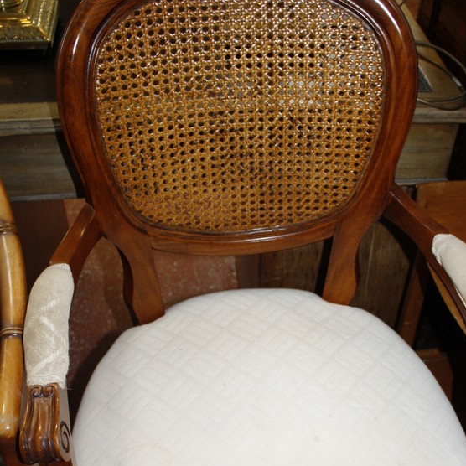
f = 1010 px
The vector from the point at 202,24 to the wooden armchair near 252,372 has a length of 0.5 meters.
Looking through the camera, the wooden armchair near 252,372 is about 1.4 meters away.
In this image, the depth of the cream upholstered seat cushion is roughly 1.3 meters.
Of the point at 432,75 and the point at 428,443, the one with the larger depth is the point at 432,75.
The distance between the lens and the padded armrest near 49,327 is 1.2 meters.
The cane weave panel is at a depth of 1.4 meters.
The distance between the lens and the point at 230,325 is 1.5 meters.
distance from the padded armrest near 49,327 to the cane weave panel near 238,106 is roughly 0.4 meters
